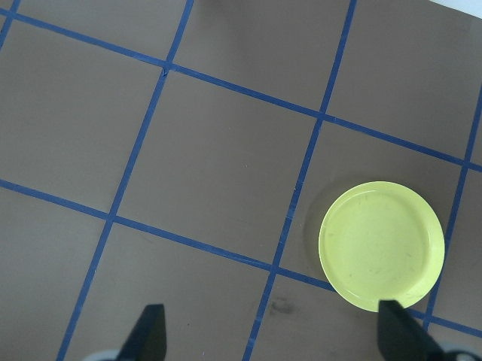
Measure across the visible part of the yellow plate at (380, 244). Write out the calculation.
Actual size ≈ 18.3 cm
Opposite edges: (319, 253), (443, 237)
Size in the image = √((443 - 319)² + (253 - 237)²) = 125 px
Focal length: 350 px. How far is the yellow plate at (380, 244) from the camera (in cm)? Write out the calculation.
Distance from the camera = focal length · actual size / size in the image = 350 · 18.3 / 125 = 51.2 cm
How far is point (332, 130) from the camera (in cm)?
52.2
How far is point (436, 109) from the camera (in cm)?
53.4
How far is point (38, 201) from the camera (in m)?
0.489
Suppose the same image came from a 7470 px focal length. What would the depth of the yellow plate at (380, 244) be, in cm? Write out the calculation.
Distance from the camera = focal length · actual size / size in the image = 7470 · 18.3 / 125 = 1093.6 cm
